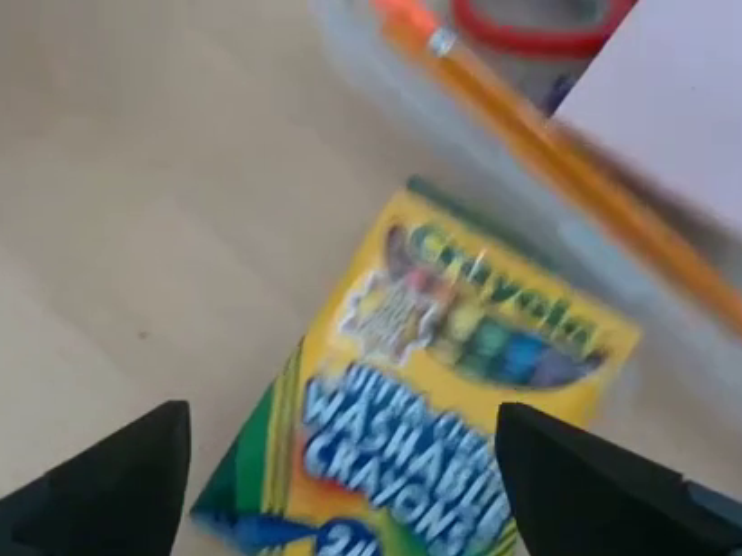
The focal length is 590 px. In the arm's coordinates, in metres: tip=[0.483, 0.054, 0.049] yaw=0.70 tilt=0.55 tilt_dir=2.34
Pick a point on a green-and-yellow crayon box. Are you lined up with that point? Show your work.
Green-and-yellow crayon box: at (426, 452)
Where the gripper would land: (349, 430)
Error right in the picture ≈ 0.019 m
Error up in the picture ≈ -0.005 m
Picture right, in the arm's axes = (cos(yaw), sin(yaw)) = (cos(0.70), sin(0.70)) = (0.765, 0.644)
Picture up, in the arm's axes = (-sin(yaw), cos(yaw)) = (-0.644, 0.765)
Move = error right × picture right + error up × picture up = 0.019 × (0.765, 0.644) + (-0.005) × (-0.644, 0.765) = (0.018, 0.008) m
New position = tip + move = (0.483, 0.054) + (0.018, 0.008) = (0.501, 0.062) m
Length of the move = √(0.018² + 0.008²) = 0.01970 m
Lined up (within 0.02 m)? 0.01970 < 0.02, so yes
